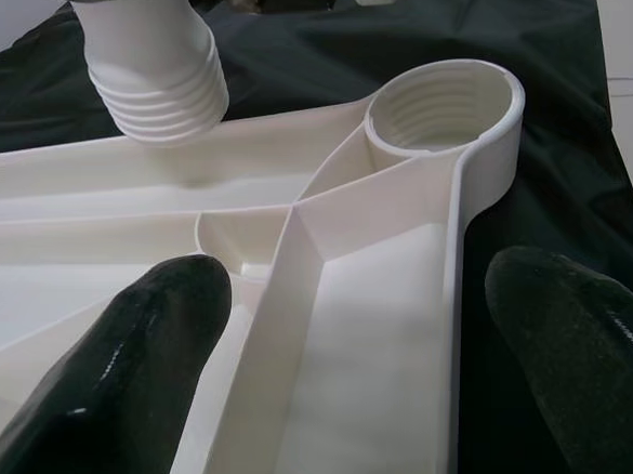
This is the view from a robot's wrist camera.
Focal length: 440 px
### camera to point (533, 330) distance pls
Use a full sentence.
Seen from the camera, point (533, 330) lies at a depth of 3.3 in.

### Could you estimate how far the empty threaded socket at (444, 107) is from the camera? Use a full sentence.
The depth of the empty threaded socket at (444, 107) is 6.9 in.

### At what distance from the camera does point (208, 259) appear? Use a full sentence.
The distance from the camera to point (208, 259) is 3.9 in.

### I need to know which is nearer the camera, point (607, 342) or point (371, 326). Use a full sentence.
Point (607, 342) and point (371, 326) differ in depth, and the closer of them is point (607, 342).

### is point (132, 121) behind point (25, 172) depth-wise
No.

